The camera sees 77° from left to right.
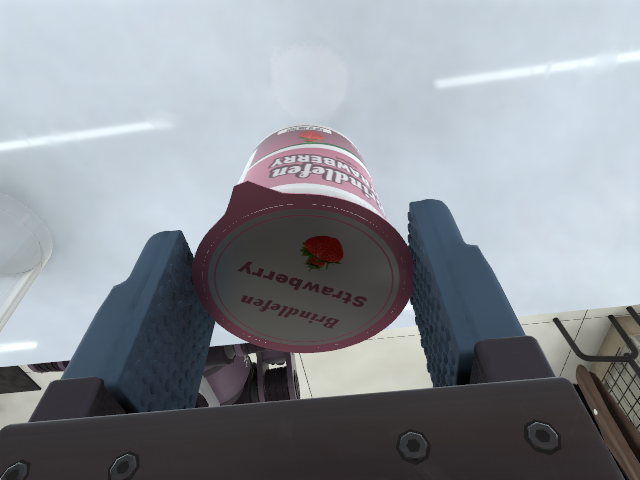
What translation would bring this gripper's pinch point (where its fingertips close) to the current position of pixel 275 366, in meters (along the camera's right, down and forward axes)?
(-0.187, 0.540, 1.614)

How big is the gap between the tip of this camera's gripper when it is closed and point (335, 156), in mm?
38

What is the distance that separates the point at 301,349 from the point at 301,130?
82 millimetres

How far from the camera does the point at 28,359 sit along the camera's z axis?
0.364 m

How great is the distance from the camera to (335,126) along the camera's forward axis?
230 mm

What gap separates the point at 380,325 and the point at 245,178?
0.068 meters

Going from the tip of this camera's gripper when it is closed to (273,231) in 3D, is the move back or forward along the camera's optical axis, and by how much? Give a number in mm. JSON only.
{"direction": "back", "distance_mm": 19}

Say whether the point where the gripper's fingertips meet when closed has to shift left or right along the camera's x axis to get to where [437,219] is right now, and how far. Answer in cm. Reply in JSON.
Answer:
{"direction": "right", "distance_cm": 3.7}

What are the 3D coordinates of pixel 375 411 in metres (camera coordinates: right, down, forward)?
(0.009, 0.026, 0.062)

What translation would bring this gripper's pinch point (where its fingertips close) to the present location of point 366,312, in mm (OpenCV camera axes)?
(21, 17, 3)

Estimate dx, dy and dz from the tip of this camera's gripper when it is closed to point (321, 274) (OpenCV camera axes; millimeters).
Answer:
(6, 3, -8)

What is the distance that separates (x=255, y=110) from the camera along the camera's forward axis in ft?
0.732

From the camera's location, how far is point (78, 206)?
0.261 meters

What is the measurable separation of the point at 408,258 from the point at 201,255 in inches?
2.39

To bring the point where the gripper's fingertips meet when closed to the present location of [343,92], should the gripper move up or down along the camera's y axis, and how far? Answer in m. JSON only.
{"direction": "up", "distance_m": 0.087}

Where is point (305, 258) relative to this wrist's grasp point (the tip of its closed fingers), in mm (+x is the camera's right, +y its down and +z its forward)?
(1, -2, -12)

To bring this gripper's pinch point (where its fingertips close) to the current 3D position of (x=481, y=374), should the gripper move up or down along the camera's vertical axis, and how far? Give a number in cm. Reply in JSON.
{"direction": "down", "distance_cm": 1.7}

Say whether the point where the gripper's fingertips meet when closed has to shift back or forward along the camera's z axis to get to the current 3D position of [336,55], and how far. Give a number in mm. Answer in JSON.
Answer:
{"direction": "forward", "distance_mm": 75}

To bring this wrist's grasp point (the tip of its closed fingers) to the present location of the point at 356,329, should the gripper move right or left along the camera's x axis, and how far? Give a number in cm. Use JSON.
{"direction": "right", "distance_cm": 1.8}

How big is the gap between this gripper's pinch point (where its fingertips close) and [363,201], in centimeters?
2.9
